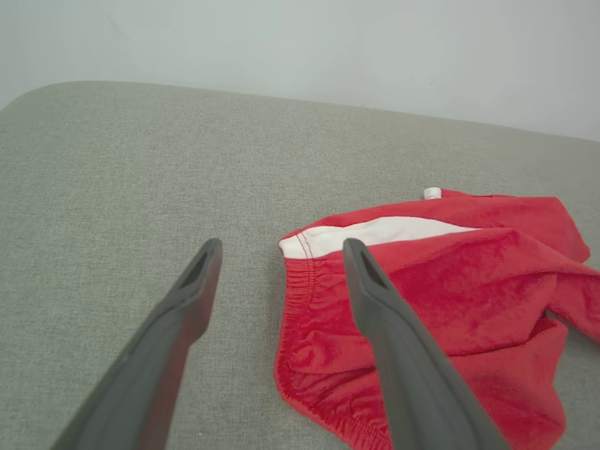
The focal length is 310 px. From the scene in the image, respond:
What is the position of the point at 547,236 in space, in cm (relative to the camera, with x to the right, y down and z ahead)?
(18.1, 0.8, 23.0)

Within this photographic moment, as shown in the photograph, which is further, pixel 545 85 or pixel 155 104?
pixel 545 85

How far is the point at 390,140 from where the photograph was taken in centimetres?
36.5

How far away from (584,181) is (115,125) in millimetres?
566

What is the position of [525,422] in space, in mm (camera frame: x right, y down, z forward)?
(120, 106, 166)

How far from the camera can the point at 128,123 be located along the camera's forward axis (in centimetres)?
30.8

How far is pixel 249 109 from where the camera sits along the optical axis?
1.205 ft

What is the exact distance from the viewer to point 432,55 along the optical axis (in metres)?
0.546

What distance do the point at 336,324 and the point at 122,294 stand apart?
140mm

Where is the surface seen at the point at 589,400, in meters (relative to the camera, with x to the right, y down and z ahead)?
(0.205, 0.124, 0.218)

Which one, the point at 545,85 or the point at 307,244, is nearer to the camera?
the point at 307,244

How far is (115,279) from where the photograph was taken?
19.9cm

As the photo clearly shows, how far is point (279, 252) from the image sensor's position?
0.757 feet

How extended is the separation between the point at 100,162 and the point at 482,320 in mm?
324

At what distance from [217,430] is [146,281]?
10.3 cm

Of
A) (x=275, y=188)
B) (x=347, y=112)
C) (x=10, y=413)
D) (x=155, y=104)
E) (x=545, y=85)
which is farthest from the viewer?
(x=545, y=85)

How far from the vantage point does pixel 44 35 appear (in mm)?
453

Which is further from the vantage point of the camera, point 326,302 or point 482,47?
point 482,47

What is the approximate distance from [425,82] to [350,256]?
0.606 m

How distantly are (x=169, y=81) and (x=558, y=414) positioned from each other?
0.644m

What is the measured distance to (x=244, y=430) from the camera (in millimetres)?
169

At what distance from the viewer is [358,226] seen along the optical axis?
0.203 meters

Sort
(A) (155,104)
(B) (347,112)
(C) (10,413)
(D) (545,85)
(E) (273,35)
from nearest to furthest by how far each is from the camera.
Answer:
(C) (10,413) < (A) (155,104) < (B) (347,112) < (E) (273,35) < (D) (545,85)
